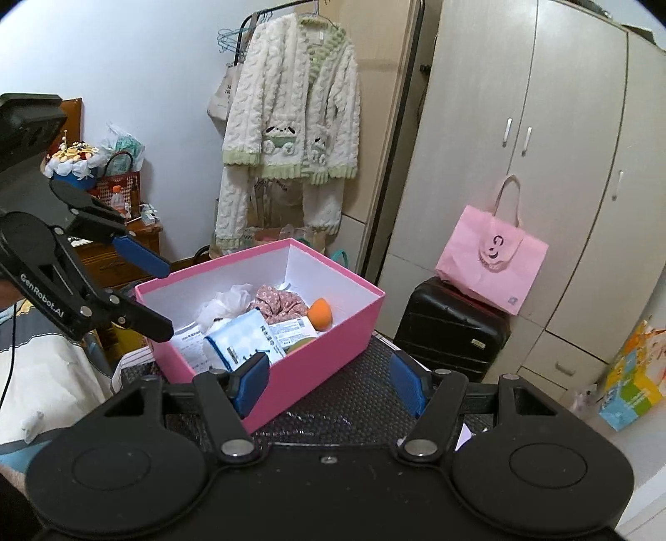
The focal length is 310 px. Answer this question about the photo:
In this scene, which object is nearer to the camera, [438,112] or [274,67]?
[274,67]

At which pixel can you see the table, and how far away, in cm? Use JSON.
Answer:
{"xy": [354, 403], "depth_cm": 40.3}

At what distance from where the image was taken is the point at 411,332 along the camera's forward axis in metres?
1.029

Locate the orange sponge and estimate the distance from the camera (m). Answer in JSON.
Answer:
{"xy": [320, 313], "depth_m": 0.502}

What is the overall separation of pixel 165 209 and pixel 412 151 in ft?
4.036

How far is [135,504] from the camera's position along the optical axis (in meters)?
0.034

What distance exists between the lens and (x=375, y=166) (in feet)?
4.073

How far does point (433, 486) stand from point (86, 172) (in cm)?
134.7

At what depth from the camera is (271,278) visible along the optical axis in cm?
54.9

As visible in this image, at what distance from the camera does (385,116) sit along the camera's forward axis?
44.34 inches

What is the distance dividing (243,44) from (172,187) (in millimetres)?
820

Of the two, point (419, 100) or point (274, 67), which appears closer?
point (274, 67)

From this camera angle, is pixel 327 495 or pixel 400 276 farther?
pixel 400 276

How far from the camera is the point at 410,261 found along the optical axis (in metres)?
1.185

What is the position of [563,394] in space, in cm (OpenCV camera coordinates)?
(95.8, 42.2, 94.5)

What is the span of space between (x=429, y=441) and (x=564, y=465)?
0.099ft

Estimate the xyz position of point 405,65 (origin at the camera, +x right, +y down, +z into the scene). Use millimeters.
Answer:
(314, -920, 998)

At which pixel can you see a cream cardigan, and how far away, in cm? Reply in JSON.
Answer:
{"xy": [291, 129], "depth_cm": 97.6}

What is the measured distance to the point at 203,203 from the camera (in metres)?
1.574

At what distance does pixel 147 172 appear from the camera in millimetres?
1253
